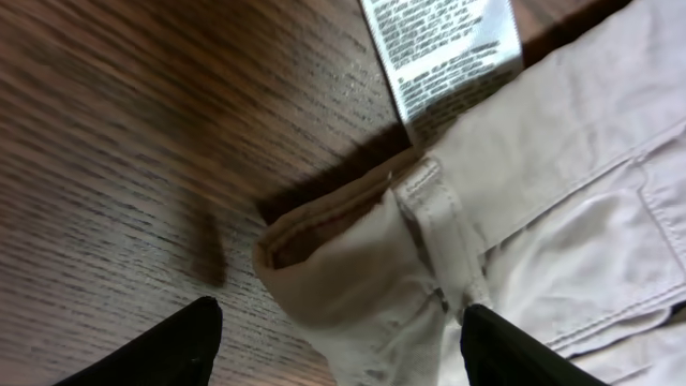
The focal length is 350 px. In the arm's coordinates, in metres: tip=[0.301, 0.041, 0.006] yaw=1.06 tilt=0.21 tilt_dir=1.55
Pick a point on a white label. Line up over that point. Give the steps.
White label: at (446, 41)
Spot straight below the gripper: (340, 317)
Gap right in the image ≈ 0.030 m
Gap up in the image ≈ 0.071 m
Image right, in the arm's axes = (cos(yaw), sin(yaw)) = (cos(1.06), sin(1.06)) = (0.489, 0.872)
Image up, in the arm's axes = (-sin(yaw), cos(yaw)) = (-0.872, 0.489)
Move = gap right * image right + gap up * image up = 0.030 * (0.489, 0.872) + 0.071 * (-0.872, 0.489) = (-0.047, 0.061) m
Goal = tip + move = (0.301, 0.041) + (-0.047, 0.061) = (0.254, 0.102) m
Distance to move = sqrt((-0.047)^2 + 0.061^2) = 0.077 m
Already lined up (within 0.02 m)? 0.077 >= 0.02, so no
